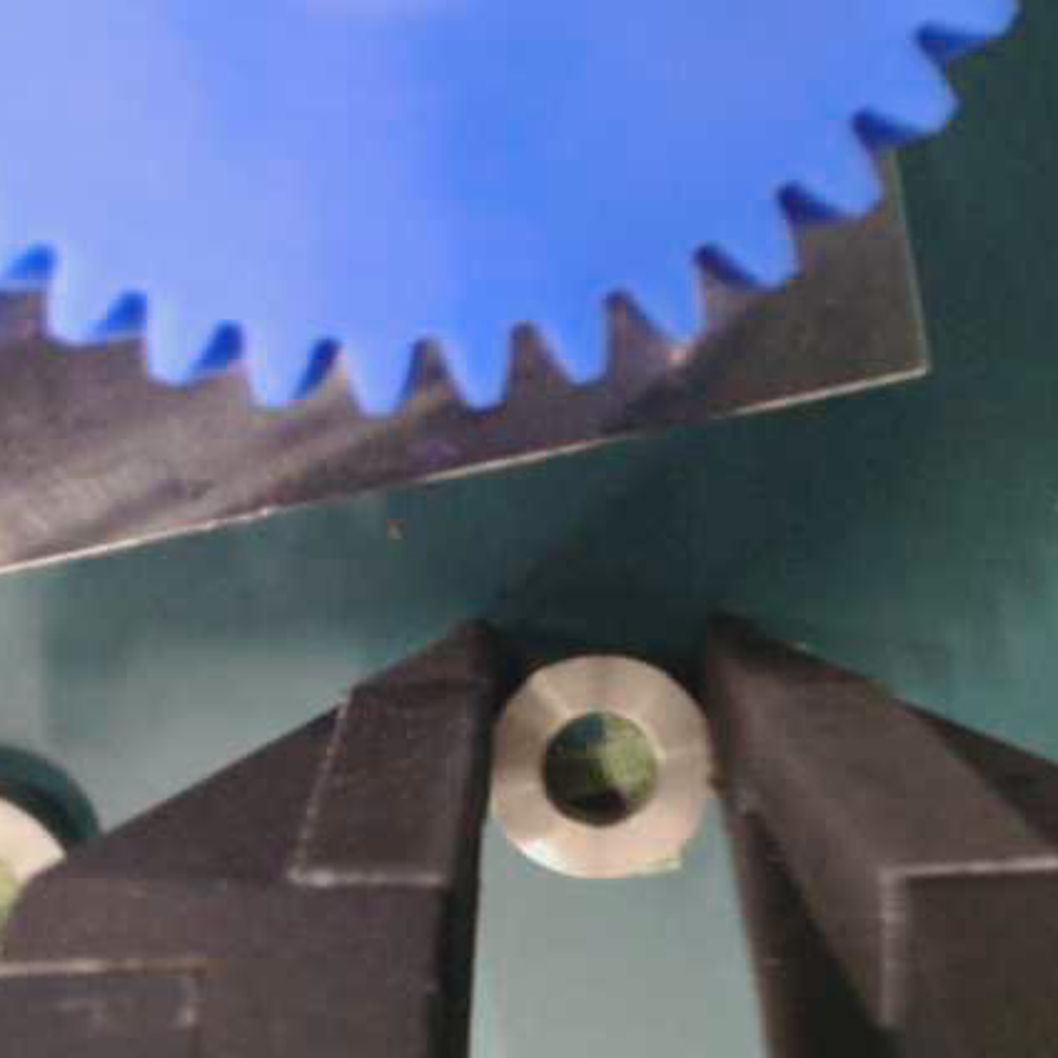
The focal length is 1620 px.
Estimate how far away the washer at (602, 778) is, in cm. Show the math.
True size ≈ 2.3 cm
Endpoints: (602, 657), (602, 877)
Apparent size = 877 - 657 = 220 px
Distance = focal length × true size / apparent size = 1620 × 2.3 / 220 = 16.9 cm
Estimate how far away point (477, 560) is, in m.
0.167
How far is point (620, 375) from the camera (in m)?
0.140
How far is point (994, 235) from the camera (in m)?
0.160
